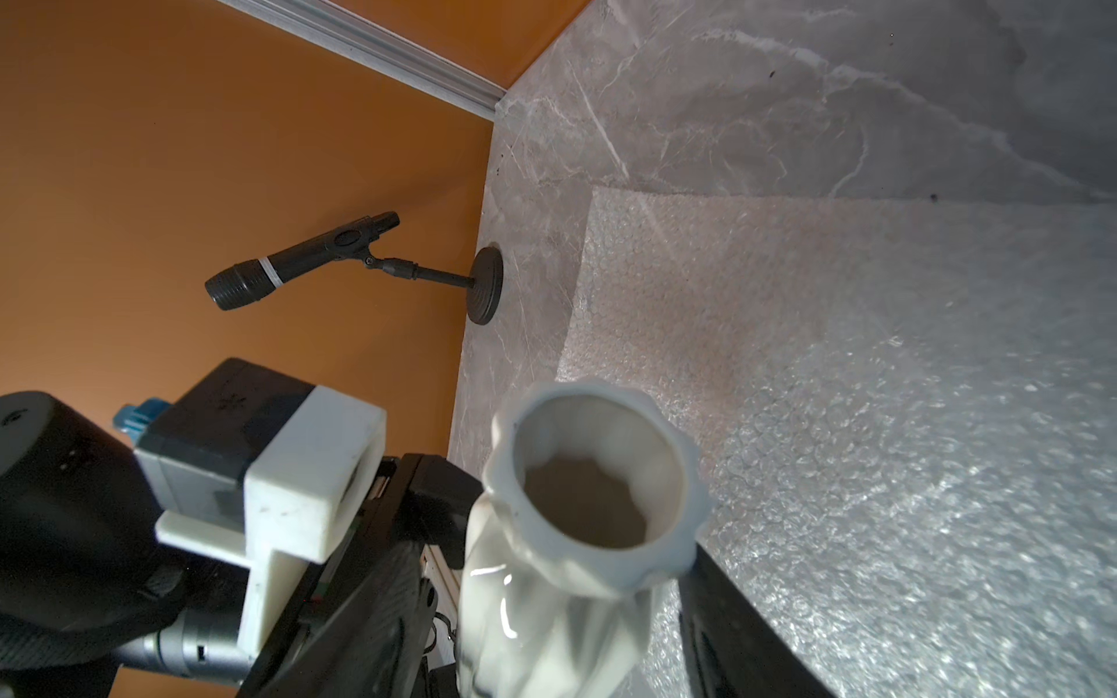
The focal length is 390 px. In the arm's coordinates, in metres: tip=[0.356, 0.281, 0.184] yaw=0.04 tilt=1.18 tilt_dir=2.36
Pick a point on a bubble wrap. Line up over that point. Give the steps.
Bubble wrap: at (874, 350)
Where the gripper would land: (864, 521)
Offset right in the image ≈ 0.017 m
Offset up in the image ≈ 0.070 m
Image right, in the arm's axes = (cos(yaw), sin(yaw)) = (cos(0.04), sin(0.04)) = (0.999, 0.040)
Image up, in the arm's axes = (-sin(yaw), cos(yaw)) = (-0.040, 0.999)
Move = offset right · image right + offset up · image up = 0.017 · (0.999, 0.040) + 0.070 · (-0.040, 0.999) = (0.014, 0.071) m
Goal = tip + move = (0.356, 0.281) + (0.014, 0.071) = (0.370, 0.352) m
Distance to move = √(0.014² + 0.071²) = 0.072 m
Lined up before moving (within 0.02 m)? 0.072 ≥ 0.02, so no
